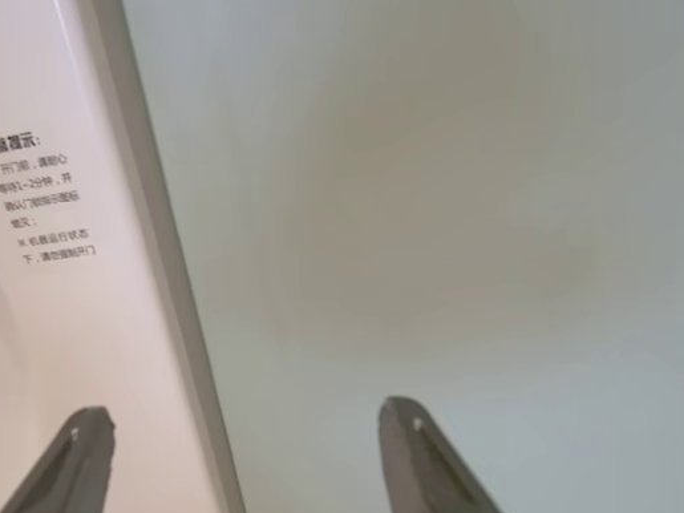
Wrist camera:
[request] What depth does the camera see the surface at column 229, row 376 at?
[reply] 24.8 cm from the camera.
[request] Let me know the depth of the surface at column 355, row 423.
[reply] Depth: 25.8 cm.
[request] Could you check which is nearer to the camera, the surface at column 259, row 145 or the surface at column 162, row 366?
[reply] The surface at column 259, row 145 is closest.
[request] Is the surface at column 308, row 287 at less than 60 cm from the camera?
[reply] yes
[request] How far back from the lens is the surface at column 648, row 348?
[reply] I'd estimate 24.4 cm.
